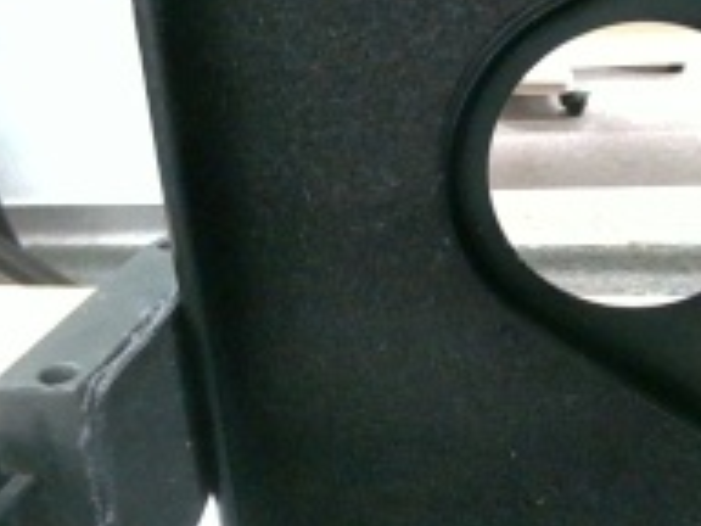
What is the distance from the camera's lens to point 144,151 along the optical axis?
5.514 ft

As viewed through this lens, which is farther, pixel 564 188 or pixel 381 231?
pixel 564 188

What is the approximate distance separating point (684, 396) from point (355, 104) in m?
0.043

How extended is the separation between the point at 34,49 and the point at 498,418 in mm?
1695

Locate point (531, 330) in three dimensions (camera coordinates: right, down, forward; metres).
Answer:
(0.017, 0.007, 0.075)

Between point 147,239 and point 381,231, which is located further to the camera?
point 147,239

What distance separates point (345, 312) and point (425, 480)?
0.021 m

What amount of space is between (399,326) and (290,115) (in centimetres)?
2.3

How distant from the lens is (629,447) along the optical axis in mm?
78

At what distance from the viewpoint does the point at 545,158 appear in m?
1.709

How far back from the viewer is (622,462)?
0.079 meters

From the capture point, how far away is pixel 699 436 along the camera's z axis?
0.249ft

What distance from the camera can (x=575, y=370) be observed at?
7.6 centimetres

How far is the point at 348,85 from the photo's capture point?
6.8 cm

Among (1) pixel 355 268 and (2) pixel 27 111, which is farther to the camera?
(2) pixel 27 111

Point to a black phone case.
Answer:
(469,319)

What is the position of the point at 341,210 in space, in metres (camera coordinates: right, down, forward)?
(-0.001, -0.005, 0.073)

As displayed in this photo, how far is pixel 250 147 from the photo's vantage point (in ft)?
0.236
